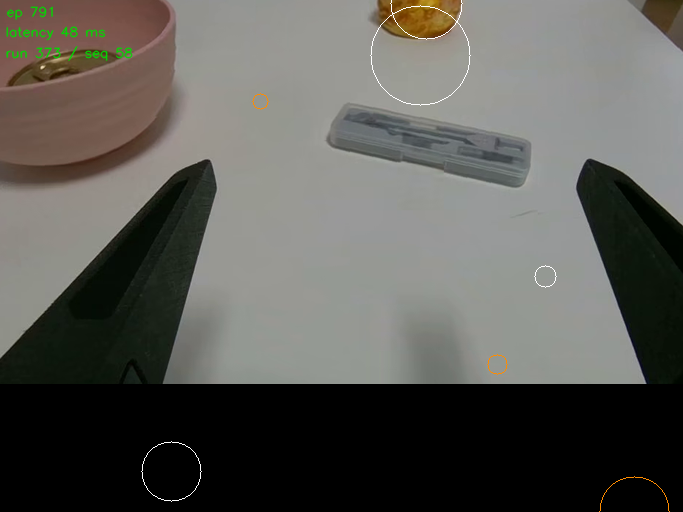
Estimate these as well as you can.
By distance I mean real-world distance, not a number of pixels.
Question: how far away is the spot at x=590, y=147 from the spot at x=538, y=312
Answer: roughly 15.5 centimetres

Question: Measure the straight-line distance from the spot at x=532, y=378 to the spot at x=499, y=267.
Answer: 6.0 centimetres

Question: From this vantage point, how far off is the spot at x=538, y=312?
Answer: That's 22.2 centimetres.

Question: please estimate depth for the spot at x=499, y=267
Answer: Around 24.2 centimetres.

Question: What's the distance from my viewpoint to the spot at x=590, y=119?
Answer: I'd estimate 35.0 centimetres.

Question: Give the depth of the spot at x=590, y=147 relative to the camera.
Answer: The depth is 32.3 centimetres.

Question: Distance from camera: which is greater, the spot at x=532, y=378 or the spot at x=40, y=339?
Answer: I think the spot at x=532, y=378.

